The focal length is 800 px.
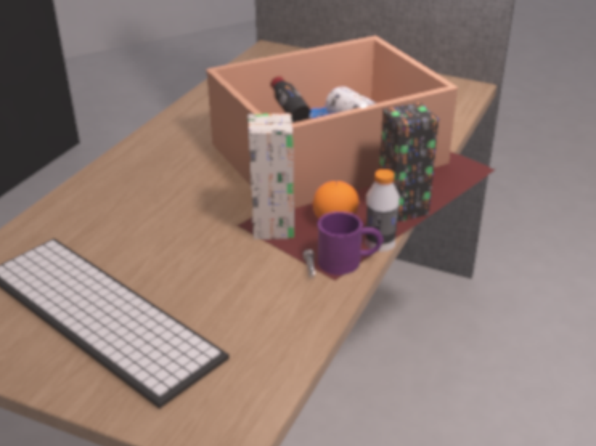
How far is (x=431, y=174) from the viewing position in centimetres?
142.7

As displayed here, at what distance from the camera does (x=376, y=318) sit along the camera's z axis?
216.3 centimetres

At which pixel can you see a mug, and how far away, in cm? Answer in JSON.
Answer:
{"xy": [342, 249], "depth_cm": 130.2}

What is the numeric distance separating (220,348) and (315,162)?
1.464 ft

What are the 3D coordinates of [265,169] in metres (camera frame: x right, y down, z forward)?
(-0.053, -0.090, 1.339)

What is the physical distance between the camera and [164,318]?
122.2 cm

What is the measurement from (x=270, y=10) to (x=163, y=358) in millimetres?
1244

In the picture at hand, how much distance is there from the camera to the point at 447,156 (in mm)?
1628

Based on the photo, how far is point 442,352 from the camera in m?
2.050

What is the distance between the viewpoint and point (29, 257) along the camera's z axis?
4.440 feet

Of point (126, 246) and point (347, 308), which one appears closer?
point (347, 308)

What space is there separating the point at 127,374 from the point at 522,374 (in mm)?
1183

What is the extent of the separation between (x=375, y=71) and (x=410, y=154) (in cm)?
45.6

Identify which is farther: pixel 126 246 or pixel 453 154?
pixel 453 154

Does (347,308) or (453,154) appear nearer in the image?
(347,308)

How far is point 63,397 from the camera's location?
111.6 cm

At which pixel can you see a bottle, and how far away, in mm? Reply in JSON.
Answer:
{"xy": [383, 210], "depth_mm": 1339}

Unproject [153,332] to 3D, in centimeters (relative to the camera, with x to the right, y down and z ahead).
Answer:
(-21.4, 16.4, 120.0)

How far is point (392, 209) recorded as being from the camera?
134.2cm

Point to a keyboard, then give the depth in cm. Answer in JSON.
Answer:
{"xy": [110, 321], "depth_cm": 121.8}
